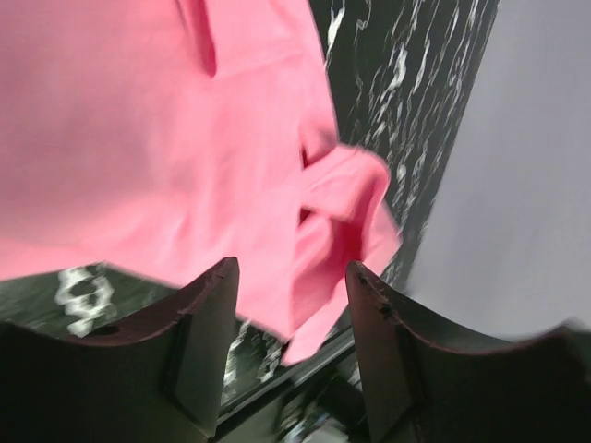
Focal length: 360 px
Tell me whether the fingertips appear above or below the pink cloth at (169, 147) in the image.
below
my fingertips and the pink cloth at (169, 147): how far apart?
approx 9.7 cm
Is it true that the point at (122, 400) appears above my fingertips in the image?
no
